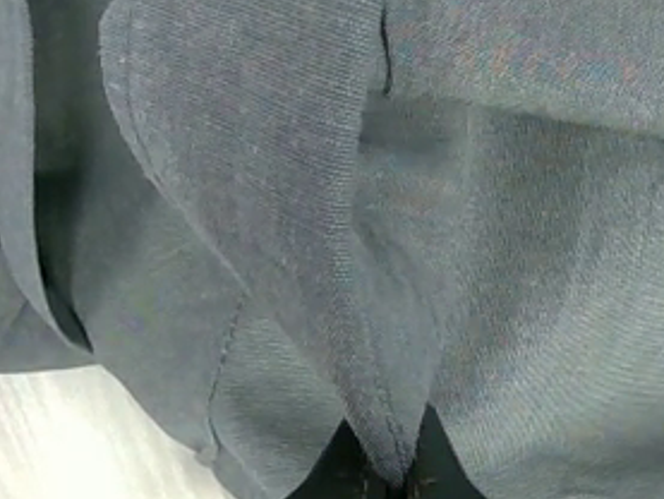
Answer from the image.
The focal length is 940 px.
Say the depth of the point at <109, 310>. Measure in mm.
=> Approx. 237 millimetres.
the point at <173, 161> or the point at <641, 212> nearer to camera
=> The point at <173, 161>.
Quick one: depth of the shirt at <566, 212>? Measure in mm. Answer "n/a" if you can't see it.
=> Approx. 173 millimetres.
